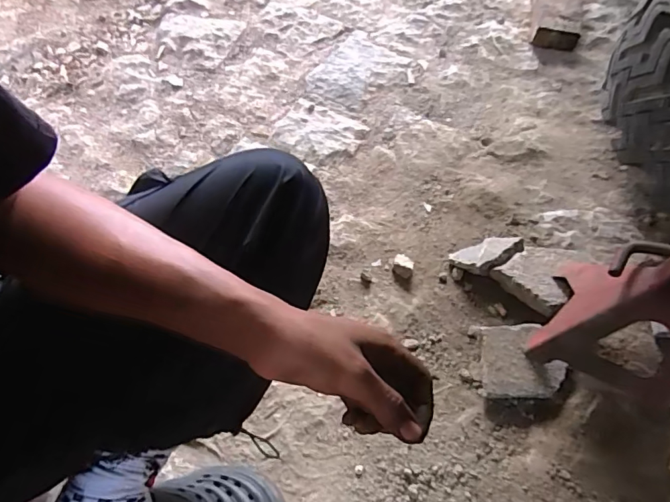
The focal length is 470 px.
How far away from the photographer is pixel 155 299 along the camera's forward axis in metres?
0.341

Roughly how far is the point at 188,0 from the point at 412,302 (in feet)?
2.930

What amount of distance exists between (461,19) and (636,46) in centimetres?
42.6

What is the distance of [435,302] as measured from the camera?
0.733 metres

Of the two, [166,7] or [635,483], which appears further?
[166,7]

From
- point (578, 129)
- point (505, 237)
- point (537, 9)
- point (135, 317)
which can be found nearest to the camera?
point (135, 317)

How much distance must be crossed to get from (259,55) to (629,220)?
0.773 metres

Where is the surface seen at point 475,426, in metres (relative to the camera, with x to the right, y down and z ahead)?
(0.181, 0.227, 0.625)

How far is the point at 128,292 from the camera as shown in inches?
13.57

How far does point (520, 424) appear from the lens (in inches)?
24.63

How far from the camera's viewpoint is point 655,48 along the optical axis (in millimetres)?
712

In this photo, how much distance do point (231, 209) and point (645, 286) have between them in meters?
0.441

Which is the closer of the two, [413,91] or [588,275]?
[588,275]

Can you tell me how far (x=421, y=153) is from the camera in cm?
88.9

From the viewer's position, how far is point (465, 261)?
0.740 meters

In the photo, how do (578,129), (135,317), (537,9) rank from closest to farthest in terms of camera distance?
(135,317), (578,129), (537,9)

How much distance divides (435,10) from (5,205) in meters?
1.034

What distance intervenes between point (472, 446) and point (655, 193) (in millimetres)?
468

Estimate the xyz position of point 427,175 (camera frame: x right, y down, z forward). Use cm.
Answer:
(16.5, -13.6, 86.7)

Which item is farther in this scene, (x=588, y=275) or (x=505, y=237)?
(x=505, y=237)

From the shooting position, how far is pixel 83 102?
0.923 meters

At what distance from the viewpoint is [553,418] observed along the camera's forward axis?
0.621 meters

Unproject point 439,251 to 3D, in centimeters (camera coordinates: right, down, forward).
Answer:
(16.8, 0.2, 78.2)
